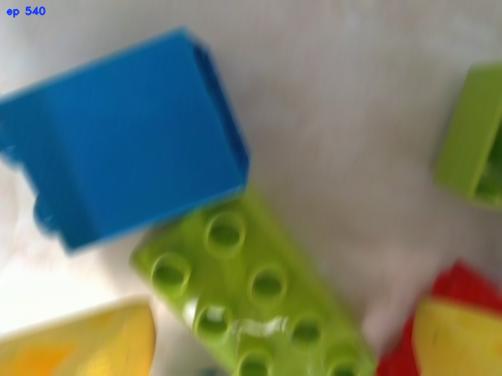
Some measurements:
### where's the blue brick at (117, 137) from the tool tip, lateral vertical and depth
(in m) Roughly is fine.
0.03 m to the left / 0.05 m up / 0.00 m back

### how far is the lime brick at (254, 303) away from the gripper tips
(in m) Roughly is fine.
0.01 m

